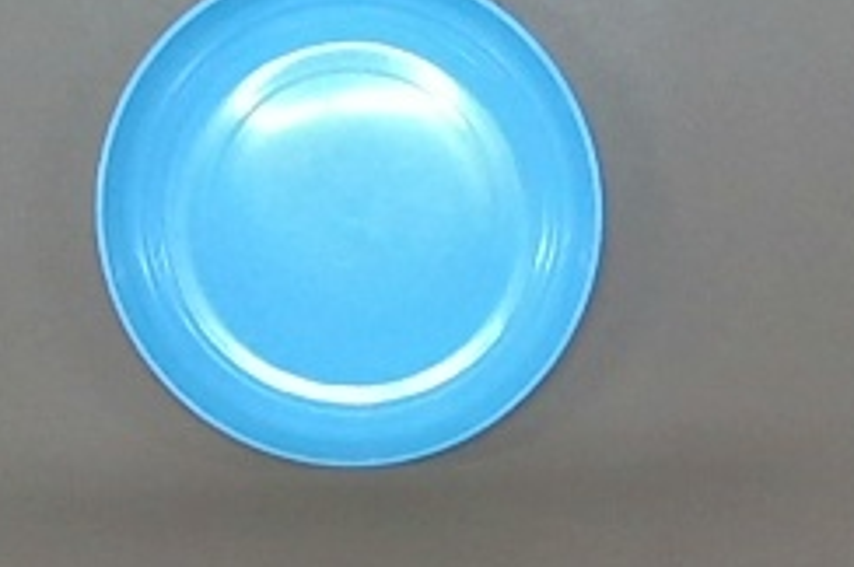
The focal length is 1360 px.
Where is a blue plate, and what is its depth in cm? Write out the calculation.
Position in the image: (351, 204)
Opposite edges: (99, 210), (600, 210)
Size in the image = 600 − 99 = 501 px
Real size ≈ 19.6 cm
Depth = focal length × real size / size in the image = 1360 × 19.6 / 501 = 53.2 cm
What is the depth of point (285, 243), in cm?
54.9
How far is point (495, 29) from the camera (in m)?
0.52
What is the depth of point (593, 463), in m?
0.57
